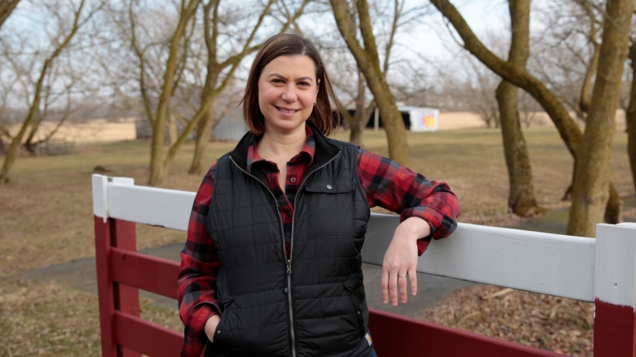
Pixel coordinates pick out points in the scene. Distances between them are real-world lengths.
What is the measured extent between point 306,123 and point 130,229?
146cm

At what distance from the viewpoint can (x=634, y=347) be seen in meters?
1.45

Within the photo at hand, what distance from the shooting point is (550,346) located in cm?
468

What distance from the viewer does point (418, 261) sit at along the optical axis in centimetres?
190

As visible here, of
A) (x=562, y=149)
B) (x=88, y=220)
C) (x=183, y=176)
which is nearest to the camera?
(x=88, y=220)

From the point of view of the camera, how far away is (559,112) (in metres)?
7.72

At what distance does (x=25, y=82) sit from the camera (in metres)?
24.1

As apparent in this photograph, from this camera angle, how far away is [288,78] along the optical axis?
1.87 meters

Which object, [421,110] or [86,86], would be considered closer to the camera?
[86,86]

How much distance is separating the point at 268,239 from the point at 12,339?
402 centimetres

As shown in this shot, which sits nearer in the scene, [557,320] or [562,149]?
[557,320]

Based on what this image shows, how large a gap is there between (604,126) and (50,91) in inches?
855

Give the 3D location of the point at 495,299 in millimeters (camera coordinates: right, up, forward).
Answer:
(1699, -1159, 5691)

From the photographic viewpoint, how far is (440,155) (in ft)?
86.5

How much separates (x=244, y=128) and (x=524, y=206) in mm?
42623

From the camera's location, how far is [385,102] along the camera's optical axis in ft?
27.8

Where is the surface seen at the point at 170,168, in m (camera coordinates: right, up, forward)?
(-5.88, 0.38, 23.73)

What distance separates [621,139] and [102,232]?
116 feet

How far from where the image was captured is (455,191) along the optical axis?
47.0ft

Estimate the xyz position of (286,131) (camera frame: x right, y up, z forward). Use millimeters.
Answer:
(-102, 152, 1924)

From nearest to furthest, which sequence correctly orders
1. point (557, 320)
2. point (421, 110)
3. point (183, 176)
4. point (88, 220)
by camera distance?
point (557, 320)
point (88, 220)
point (183, 176)
point (421, 110)

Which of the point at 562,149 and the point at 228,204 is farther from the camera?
the point at 562,149

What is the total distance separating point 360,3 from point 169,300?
190 inches
